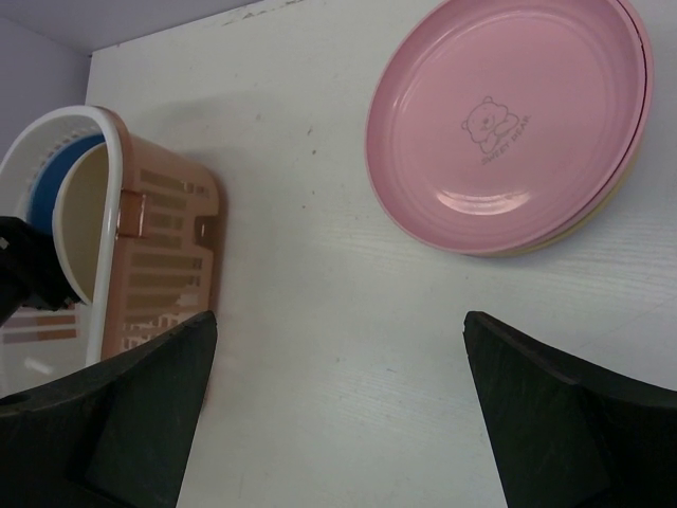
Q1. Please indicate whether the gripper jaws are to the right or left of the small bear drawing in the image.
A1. Left.

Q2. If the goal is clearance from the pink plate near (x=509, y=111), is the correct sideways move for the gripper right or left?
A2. Left.

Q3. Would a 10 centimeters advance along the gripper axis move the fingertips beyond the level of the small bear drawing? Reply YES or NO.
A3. NO.

